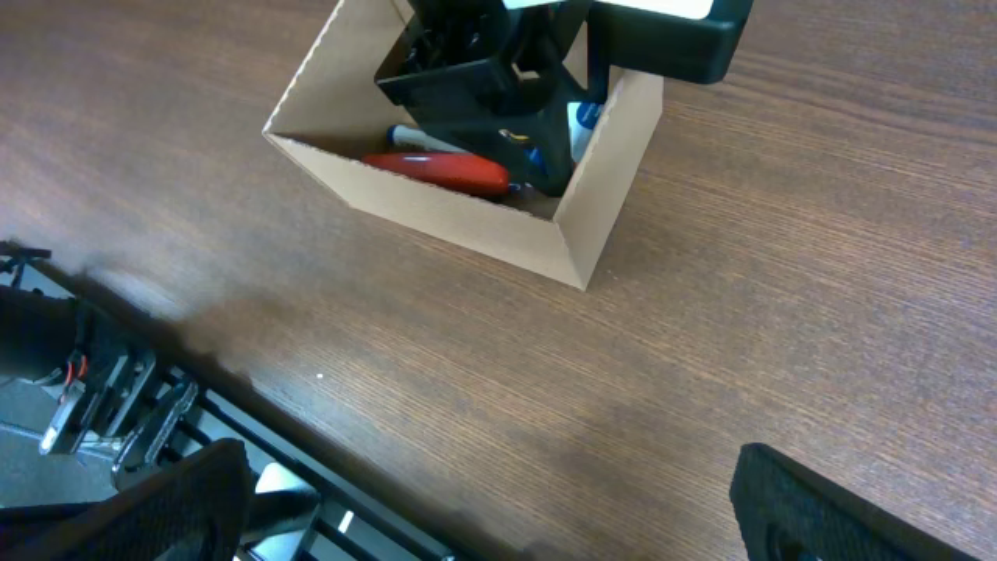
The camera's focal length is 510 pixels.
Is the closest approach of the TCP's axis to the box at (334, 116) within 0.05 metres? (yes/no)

No.

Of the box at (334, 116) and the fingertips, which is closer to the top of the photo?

The box at (334, 116).

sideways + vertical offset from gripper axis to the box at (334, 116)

Left by 4.2 inches and up by 1.2 inches.

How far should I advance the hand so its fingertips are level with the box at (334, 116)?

10.8 inches.

